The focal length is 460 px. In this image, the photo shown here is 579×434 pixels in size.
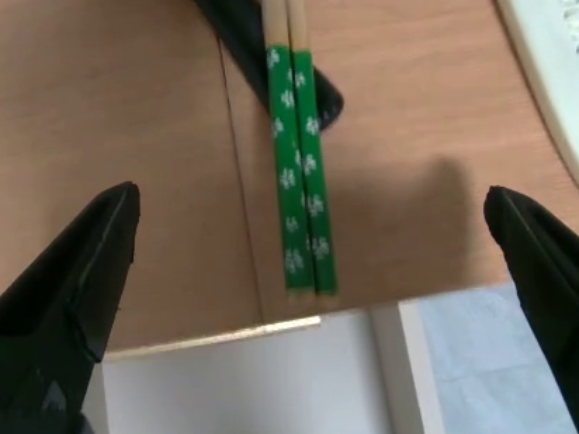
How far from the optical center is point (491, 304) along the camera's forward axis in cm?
93.8

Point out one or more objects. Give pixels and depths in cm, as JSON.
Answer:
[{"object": "chopsticks", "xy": [301, 169], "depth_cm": 14.4}]

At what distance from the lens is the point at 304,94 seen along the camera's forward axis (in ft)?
0.479

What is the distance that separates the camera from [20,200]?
0.466ft

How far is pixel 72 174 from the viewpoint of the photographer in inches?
5.70

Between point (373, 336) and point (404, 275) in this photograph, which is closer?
point (404, 275)

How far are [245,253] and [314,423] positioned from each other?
43.8 centimetres

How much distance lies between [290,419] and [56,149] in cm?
45.6

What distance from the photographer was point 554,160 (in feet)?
0.495

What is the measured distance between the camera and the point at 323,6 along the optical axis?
157 millimetres

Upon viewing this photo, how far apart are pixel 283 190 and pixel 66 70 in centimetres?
8.3

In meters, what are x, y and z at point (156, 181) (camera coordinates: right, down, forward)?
(-0.042, -0.011, 0.145)

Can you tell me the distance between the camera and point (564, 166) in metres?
0.151

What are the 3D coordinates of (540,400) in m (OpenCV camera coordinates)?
(0.508, 0.374, 0.941)

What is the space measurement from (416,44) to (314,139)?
0.167 ft

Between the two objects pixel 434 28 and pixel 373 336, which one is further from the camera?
pixel 373 336

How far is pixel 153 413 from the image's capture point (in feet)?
1.704

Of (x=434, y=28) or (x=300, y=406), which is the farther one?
(x=300, y=406)
